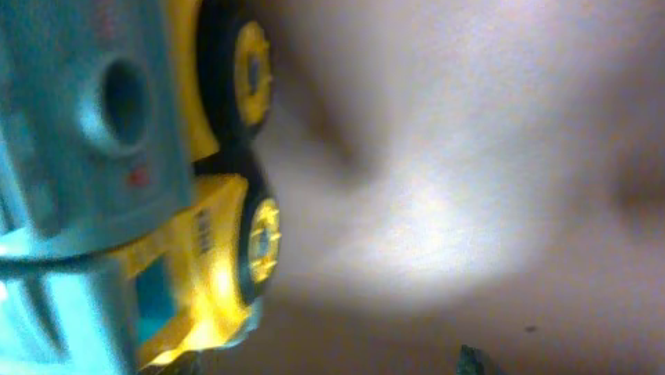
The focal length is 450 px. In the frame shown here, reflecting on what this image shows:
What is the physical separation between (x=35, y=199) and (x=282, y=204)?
76 mm

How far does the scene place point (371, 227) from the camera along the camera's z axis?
0.132m

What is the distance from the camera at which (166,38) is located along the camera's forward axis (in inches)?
3.09

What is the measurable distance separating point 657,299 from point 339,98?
10.7 centimetres

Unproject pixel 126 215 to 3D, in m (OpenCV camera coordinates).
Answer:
(-0.035, 0.005, 0.075)

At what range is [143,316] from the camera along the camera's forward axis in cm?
8.1

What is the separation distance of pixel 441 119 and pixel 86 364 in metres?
0.097

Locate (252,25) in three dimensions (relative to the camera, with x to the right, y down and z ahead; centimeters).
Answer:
(-1.9, -3.7, 10.5)

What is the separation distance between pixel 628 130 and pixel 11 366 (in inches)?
5.63

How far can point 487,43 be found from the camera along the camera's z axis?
4.35 inches

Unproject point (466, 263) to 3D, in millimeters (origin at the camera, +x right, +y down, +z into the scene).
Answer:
(39, 23, 132)

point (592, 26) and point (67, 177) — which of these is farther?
point (592, 26)

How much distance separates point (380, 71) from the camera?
0.381 ft

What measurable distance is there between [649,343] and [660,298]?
1.6cm

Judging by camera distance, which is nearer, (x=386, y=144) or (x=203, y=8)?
(x=203, y=8)

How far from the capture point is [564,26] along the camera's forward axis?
107 millimetres

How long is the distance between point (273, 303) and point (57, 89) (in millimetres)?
102

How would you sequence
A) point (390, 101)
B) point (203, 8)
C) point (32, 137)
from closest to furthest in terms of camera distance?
point (32, 137)
point (203, 8)
point (390, 101)

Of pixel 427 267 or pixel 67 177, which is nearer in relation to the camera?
pixel 67 177

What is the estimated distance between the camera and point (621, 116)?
11.2 centimetres

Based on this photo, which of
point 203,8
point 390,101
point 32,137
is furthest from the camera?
point 390,101

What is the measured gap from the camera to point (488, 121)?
0.384ft

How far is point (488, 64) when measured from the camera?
0.368ft
